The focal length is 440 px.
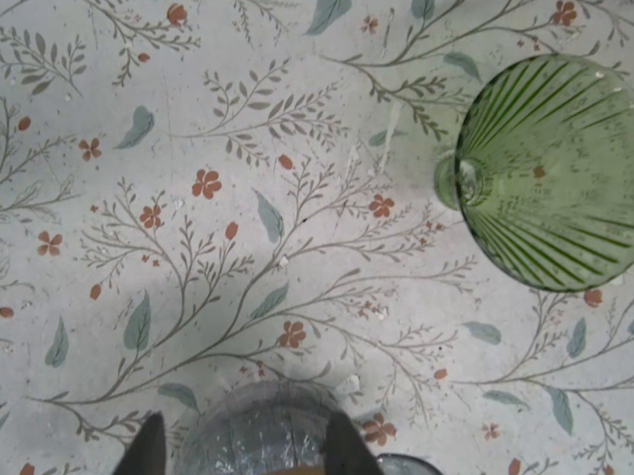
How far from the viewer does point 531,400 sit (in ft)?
0.994

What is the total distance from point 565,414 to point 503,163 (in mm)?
151

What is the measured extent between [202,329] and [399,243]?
0.410ft

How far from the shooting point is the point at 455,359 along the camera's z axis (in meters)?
0.289

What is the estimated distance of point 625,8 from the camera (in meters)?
0.301

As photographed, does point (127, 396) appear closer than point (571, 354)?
Yes

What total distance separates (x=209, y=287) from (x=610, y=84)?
0.700 ft

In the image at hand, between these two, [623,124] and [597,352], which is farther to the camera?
[597,352]

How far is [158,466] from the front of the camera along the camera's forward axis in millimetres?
86

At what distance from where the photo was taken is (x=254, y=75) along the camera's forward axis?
9.72 inches

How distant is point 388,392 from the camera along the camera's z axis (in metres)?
0.280

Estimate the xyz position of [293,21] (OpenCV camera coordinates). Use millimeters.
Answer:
(-15, -120, 250)

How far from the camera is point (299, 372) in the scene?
0.873ft

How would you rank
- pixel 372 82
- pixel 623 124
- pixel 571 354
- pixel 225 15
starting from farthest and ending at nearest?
pixel 571 354
pixel 372 82
pixel 225 15
pixel 623 124

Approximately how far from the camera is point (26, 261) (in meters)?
0.223

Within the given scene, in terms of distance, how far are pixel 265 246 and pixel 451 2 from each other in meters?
0.180

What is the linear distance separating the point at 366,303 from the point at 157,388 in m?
0.129

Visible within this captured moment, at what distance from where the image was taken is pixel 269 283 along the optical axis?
25.8 centimetres

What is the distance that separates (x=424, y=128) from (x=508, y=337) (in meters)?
0.130

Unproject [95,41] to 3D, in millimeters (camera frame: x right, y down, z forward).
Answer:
(-126, -104, 223)

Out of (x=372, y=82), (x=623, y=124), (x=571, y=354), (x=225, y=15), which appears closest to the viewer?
(x=623, y=124)

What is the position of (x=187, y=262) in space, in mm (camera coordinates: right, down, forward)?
(-75, 13, 245)

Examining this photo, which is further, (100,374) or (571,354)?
(571,354)
